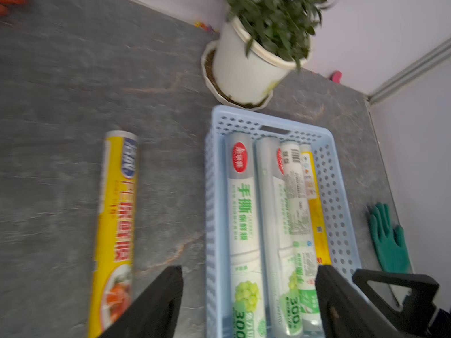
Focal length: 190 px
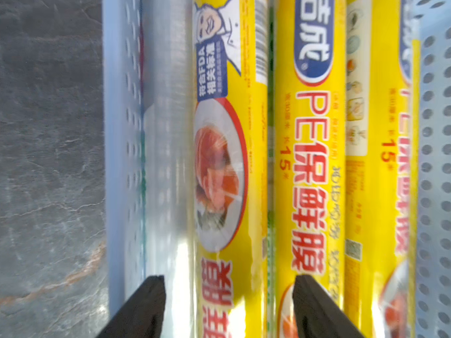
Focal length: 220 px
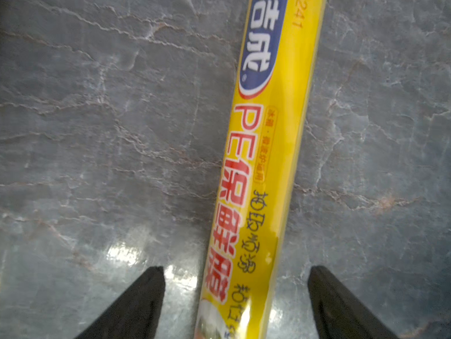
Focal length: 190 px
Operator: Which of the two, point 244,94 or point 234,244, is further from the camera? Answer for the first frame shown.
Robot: point 244,94
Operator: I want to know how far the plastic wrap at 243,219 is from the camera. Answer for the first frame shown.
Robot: 30.1cm
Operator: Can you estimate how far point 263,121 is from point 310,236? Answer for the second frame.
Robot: 6.2cm
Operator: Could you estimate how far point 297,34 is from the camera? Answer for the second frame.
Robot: 11.5cm
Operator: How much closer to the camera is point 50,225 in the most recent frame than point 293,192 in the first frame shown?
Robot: 23.2cm
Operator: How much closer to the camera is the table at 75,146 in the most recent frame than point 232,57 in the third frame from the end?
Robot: 21.6cm
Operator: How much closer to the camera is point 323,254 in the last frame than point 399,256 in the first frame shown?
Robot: 29.7cm
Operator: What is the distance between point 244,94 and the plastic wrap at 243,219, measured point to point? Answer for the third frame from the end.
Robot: 23.1cm
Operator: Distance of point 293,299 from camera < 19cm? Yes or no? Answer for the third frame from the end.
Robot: no
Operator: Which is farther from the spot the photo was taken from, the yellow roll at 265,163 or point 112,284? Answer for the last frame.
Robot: point 112,284
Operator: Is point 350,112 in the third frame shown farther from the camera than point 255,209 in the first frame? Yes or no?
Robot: no
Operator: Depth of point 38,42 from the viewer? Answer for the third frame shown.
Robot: 10.7cm
